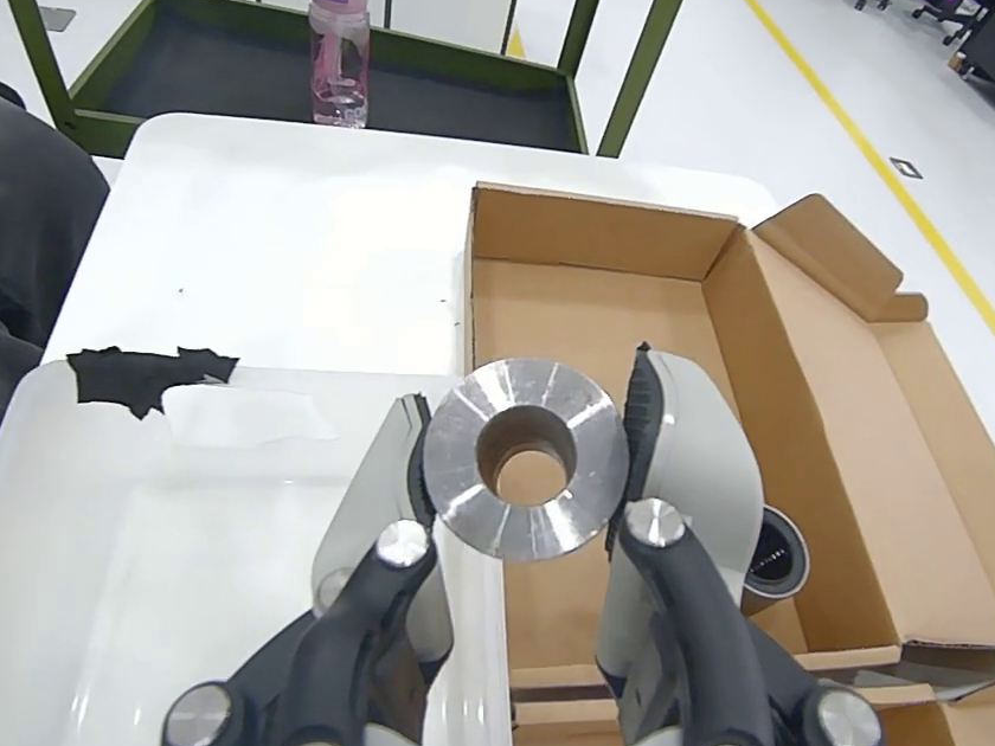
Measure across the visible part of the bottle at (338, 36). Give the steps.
Actual span ≈ 7.2 cm
Edges: (310, 36), (368, 36)
Span in pixels = 368 − 310 = 58 px
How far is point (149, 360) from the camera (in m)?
0.24
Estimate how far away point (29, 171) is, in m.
0.51
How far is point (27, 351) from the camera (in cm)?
47.5
